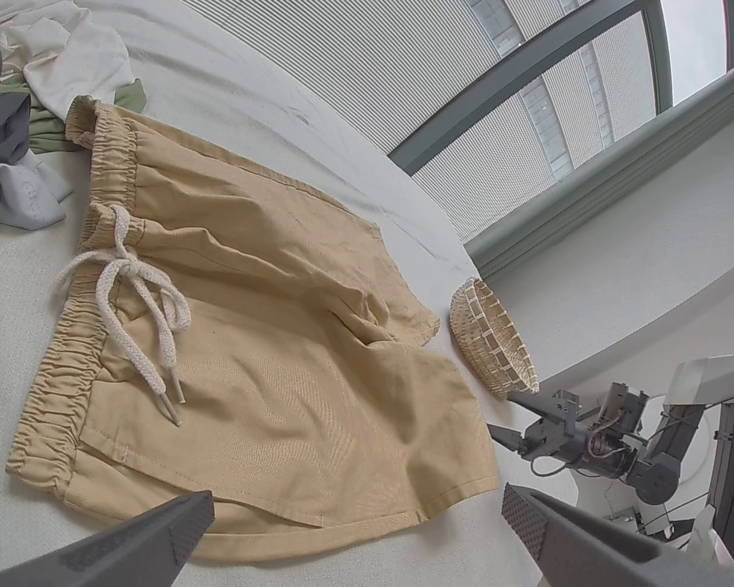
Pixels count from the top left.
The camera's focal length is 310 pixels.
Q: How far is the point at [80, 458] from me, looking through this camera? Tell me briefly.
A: Somewhere near 92 mm.
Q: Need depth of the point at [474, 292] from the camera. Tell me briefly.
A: I'd say 558 mm.
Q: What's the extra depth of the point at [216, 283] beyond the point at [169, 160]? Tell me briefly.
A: About 39 mm.
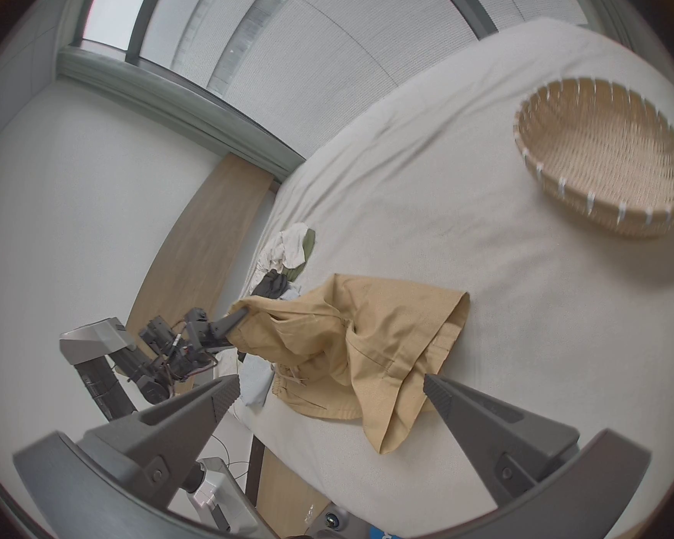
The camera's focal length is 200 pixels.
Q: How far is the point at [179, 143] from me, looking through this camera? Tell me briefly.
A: Somewhere near 1033 mm.
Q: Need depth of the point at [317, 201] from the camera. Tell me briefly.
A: I'd say 729 mm.
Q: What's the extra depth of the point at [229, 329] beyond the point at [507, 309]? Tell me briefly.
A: About 118 mm.
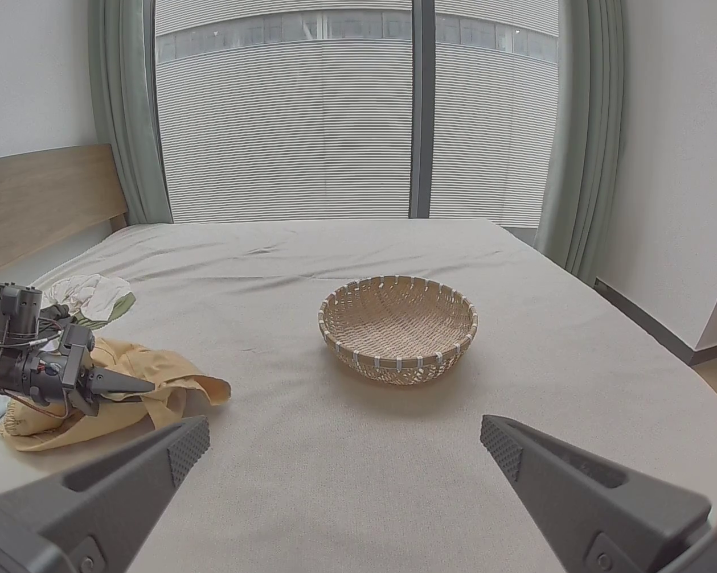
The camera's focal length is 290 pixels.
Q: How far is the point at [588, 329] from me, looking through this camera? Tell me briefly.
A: Somewhere near 566 mm.
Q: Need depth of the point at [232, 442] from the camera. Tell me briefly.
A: I'd say 353 mm.
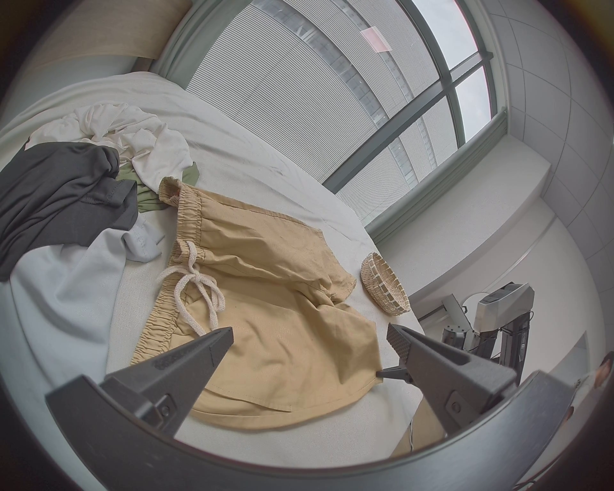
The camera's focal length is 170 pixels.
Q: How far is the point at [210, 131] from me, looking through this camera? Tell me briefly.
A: Somewhere near 465 mm.
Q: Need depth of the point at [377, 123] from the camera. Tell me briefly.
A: I'd say 1154 mm.
